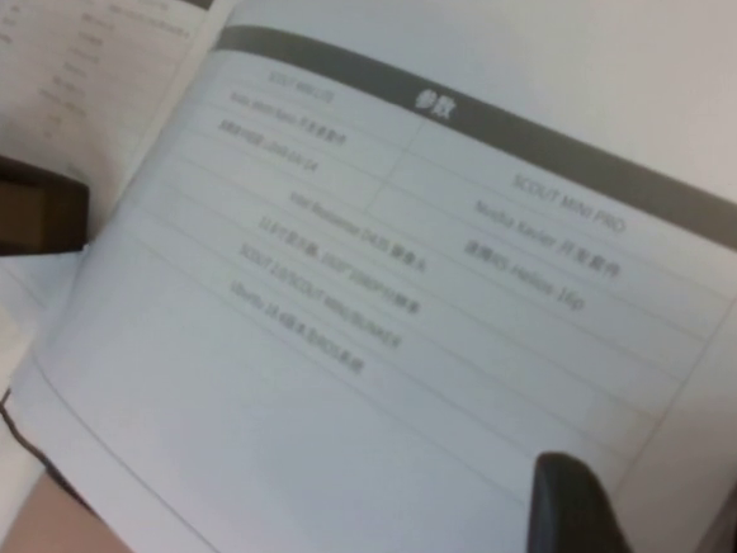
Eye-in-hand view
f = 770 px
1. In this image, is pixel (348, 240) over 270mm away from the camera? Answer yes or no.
No.
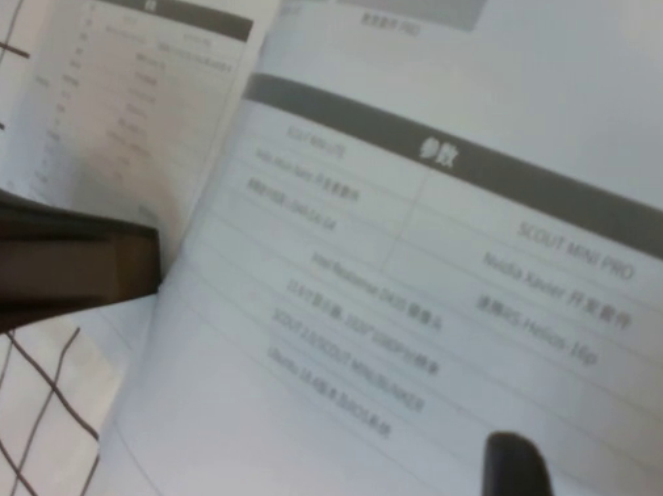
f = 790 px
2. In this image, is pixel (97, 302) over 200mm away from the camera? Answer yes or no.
Yes.
